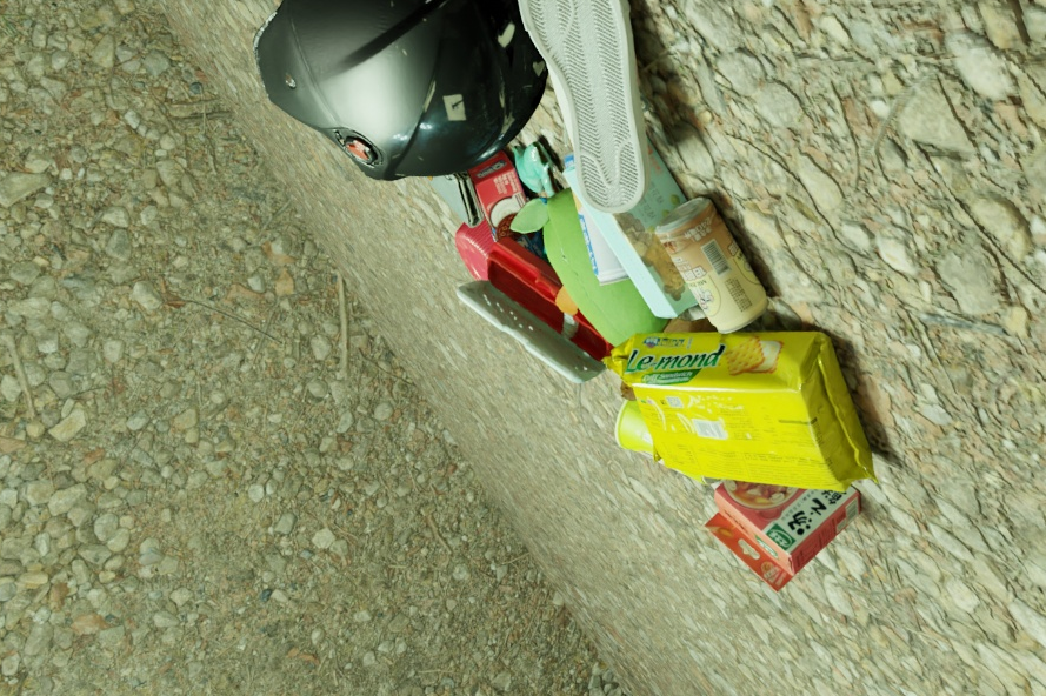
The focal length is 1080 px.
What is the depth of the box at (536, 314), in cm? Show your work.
Endpoints: (455, 237), (608, 349)
Physical span ≈ 22.8 cm
Span in pixels = √((608 - 455)² + (349 - 237)²) = 190 px
Distance from the camera = focal length × physical span / span in pixels = 1080 × 22.8 / 190 = 129.6 cm
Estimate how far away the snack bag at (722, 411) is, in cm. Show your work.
Endpoints: (616, 428), (863, 428)
Physical span ≈ 23.4 cm
Span in pixels = 863 - 616 = 247 px
Distance from the camera = focal length × physical span / span in pixels = 1080 × 23.4 / 247 = 102.3 cm
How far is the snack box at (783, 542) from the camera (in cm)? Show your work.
Endpoints: (707, 522), (851, 522)
Physical span ≈ 15.0 cm
Span in pixels = 851 - 707 = 144 px
Distance from the camera = focal length × physical span / span in pixels = 1080 × 15.0 / 144 = 112.5 cm
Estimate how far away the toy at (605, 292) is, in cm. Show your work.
Endpoints: (535, 197), (644, 333)
Physical span ≈ 18.7 cm
Span in pixels = √((644 - 535)² + (333 - 197)²) = 174 px
Distance from the camera = focal length × physical span / span in pixels = 1080 × 18.7 / 174 = 116.1 cm
